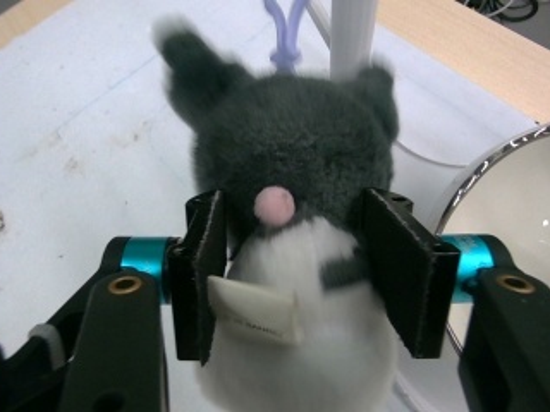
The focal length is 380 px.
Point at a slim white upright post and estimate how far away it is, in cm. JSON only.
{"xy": [351, 35], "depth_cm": 17.7}
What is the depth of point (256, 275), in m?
0.083
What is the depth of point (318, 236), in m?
0.084
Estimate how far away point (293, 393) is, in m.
0.079
